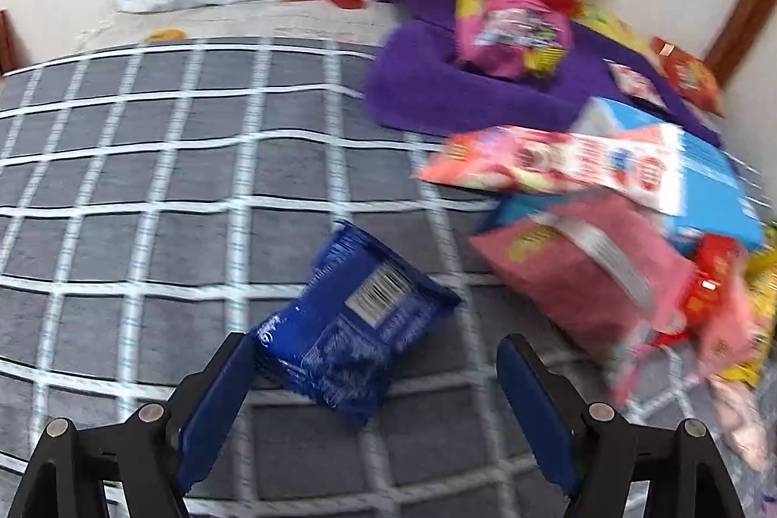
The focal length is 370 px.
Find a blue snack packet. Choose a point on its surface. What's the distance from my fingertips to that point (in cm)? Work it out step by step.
Where the fingertips would meet: pixel (376, 336), depth ≈ 13.1 cm
Blue snack packet: pixel (332, 347), depth ≈ 10.3 cm
Forward = object depth - fingertip depth = 10.3 - 13.1 = -2.8 cm
Right of the fingertips ≈ -1.3 cm
Down from the fingertips ≈ -0.4 cm
Distance = sqrt(forward^2 + right^2 + down^2) = sqrt((-2.8)^2 + (-1.3)^2 + (-0.4)^2) = 3.1 cm
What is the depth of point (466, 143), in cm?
16.3
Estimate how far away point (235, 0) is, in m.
0.262
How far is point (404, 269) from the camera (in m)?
0.119
